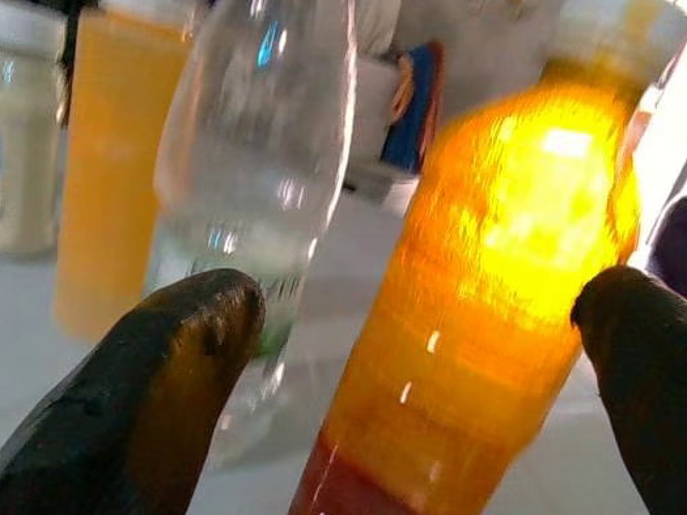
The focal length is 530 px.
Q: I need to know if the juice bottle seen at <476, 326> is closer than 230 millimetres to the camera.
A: yes
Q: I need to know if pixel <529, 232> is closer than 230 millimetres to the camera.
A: yes
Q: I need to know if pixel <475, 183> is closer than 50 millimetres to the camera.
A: no
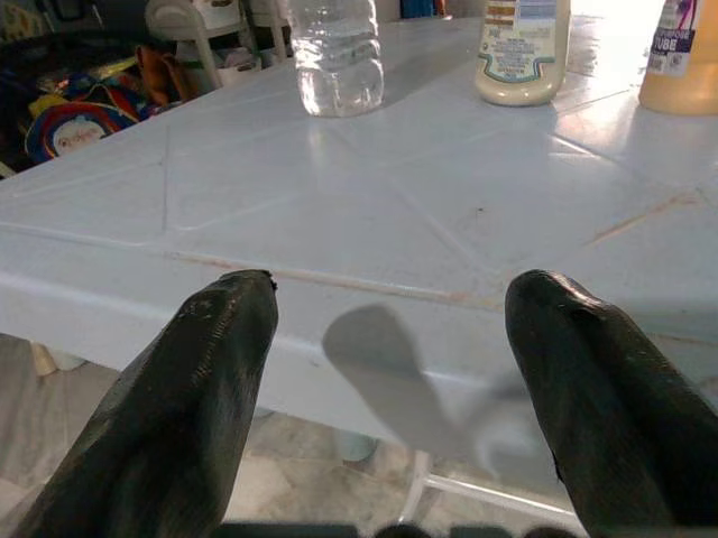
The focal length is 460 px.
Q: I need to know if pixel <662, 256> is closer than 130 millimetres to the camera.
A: no
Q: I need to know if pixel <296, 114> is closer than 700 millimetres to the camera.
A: yes
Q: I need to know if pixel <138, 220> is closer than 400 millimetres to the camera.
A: yes
